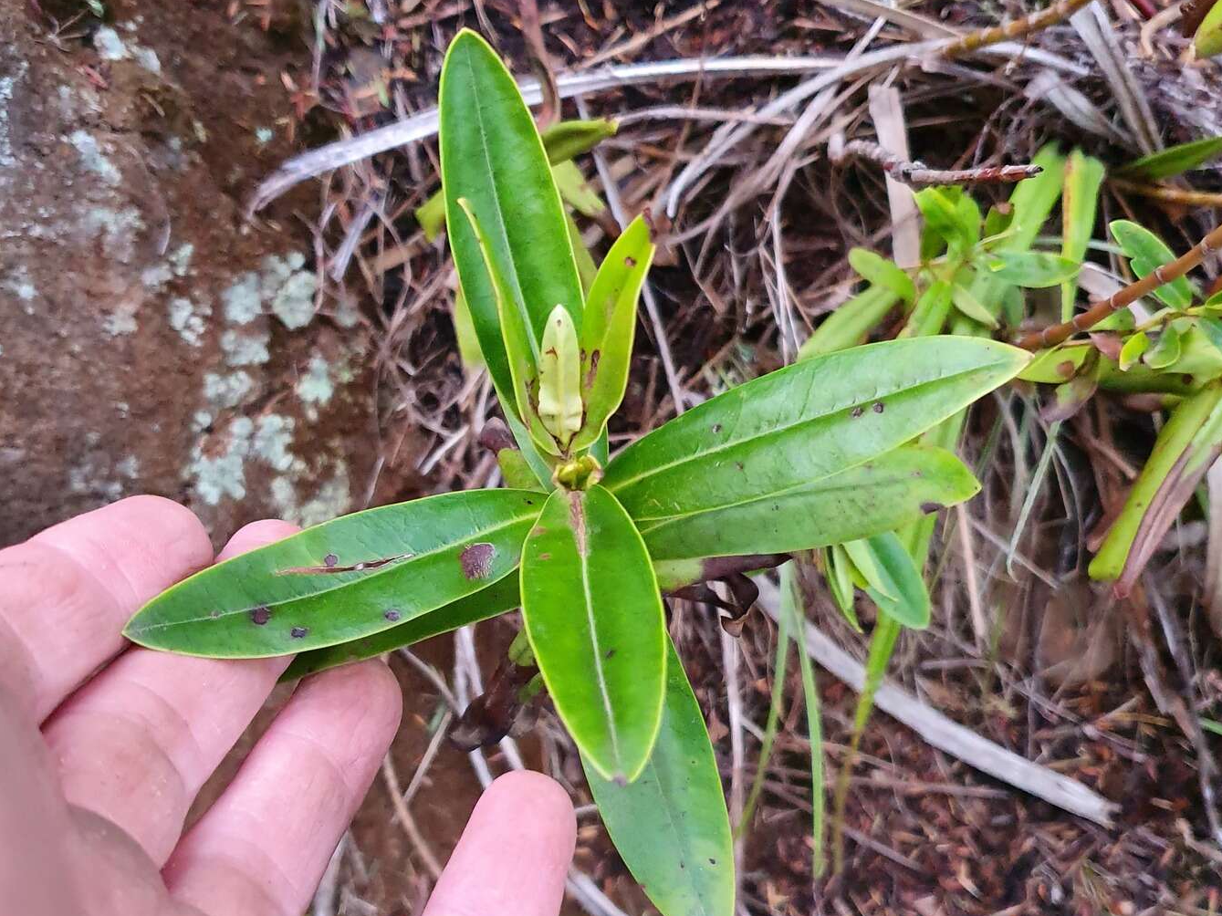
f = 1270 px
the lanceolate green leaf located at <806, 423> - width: 1.7 centimeters
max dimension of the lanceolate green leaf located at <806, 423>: 6.4 centimeters
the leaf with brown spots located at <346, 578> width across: 2.0 centimeters
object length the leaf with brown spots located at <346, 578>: 6.3 centimeters
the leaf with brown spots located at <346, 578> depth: 19.4 centimeters
